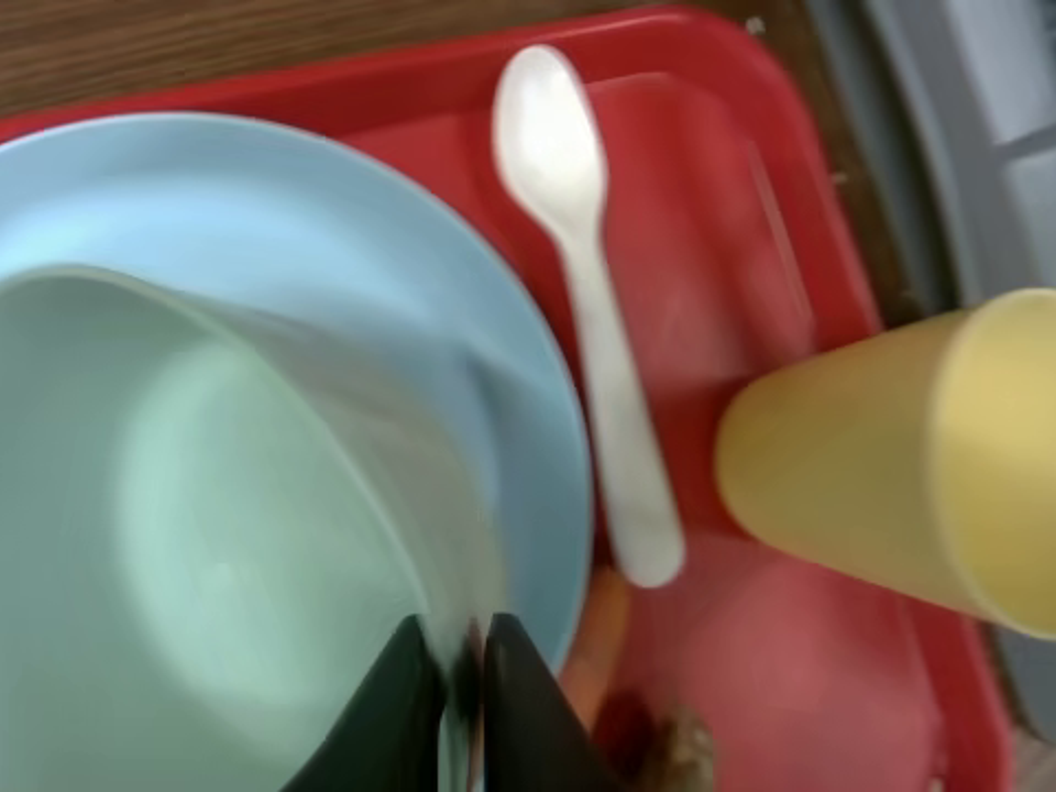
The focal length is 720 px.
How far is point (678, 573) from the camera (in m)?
0.219
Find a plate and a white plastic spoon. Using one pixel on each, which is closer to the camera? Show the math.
Plate: pixel (218, 205), depth ≈ 17.6 cm
White plastic spoon: pixel (551, 163), depth ≈ 20.5 cm
Compare the depths: 17.6 < 20.5
Answer: plate
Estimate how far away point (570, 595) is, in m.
0.182
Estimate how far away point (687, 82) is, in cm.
23.3
